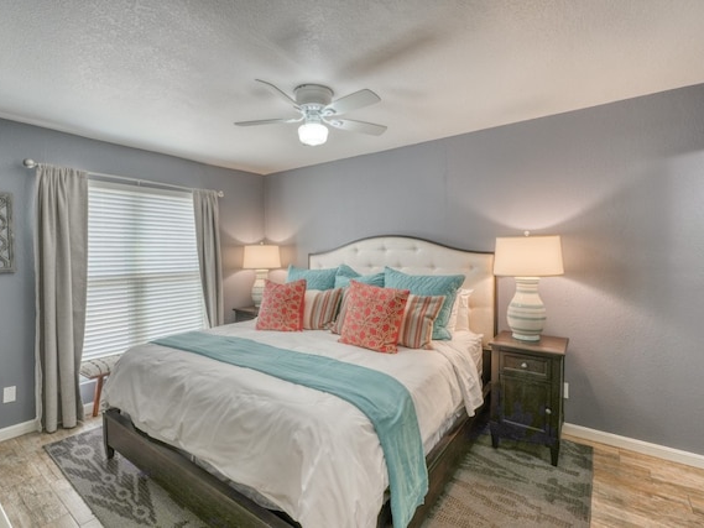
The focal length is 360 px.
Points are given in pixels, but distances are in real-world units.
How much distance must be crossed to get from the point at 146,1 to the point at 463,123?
2340 millimetres

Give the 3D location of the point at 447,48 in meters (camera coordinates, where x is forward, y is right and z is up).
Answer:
(1.91, 0.49, 1.12)

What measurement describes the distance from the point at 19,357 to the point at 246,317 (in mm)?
2026

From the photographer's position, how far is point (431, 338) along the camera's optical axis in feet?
8.39

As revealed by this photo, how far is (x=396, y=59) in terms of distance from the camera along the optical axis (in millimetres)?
2014

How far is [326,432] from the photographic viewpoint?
139 cm

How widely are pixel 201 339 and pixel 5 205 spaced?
185cm

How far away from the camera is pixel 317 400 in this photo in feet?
5.21

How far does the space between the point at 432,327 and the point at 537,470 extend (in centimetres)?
110

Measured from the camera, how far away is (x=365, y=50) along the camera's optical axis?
1901 mm

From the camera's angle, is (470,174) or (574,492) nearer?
(574,492)

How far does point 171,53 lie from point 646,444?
3867 millimetres

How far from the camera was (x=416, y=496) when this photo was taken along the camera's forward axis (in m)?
1.64

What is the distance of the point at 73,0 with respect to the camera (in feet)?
4.88

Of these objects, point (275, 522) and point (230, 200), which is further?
point (230, 200)

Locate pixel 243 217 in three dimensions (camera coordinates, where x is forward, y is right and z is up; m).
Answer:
(4.54, -1.38, 0.59)

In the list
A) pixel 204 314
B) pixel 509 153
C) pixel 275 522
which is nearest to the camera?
pixel 275 522

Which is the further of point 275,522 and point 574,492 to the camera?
point 574,492

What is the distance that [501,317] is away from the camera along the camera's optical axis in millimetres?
3118

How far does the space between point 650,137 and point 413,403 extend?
2433mm

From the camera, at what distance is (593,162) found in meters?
2.74

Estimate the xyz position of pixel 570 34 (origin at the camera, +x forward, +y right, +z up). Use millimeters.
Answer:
(1823, 1068, 1126)

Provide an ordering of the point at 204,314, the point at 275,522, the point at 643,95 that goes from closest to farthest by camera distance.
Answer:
the point at 275,522, the point at 643,95, the point at 204,314
